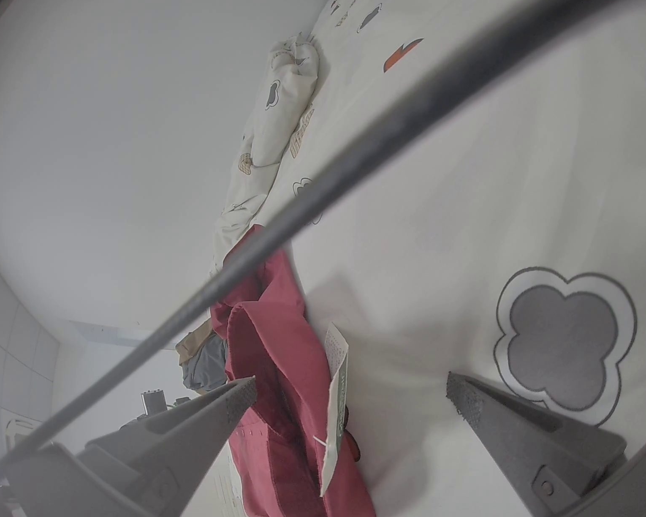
Question: depth of the point at 523,137
Report lengths in mm. Tell me briefly.
Answer: It's roughly 52 millimeters from the lens.

Question: closest to cam between the point at 426,222 and the point at 223,150? Tell me briefly.
Answer: That would be the point at 426,222.

Question: How far is the point at 220,245 from me, looking through this camera in mm? Tell me briefly.
Answer: Close to 692 millimeters.

Question: Judge whether the point at 479,256 lies more than 150 millimeters away from the camera.
Answer: No

Question: What's the distance from my viewpoint to the point at 464,190 in mm? Tell me briefly.
Answer: 72 millimeters, roughly.

Question: What's the distance from my viewpoint to the point at 270,112 in mm? Tell me briefly.
Answer: Maybe 303 millimeters.

Question: what is distance between the point at 464,190 and the point at 220,245
Report lengths in mm. Tell me briefly.
Answer: It comes to 732 millimeters.

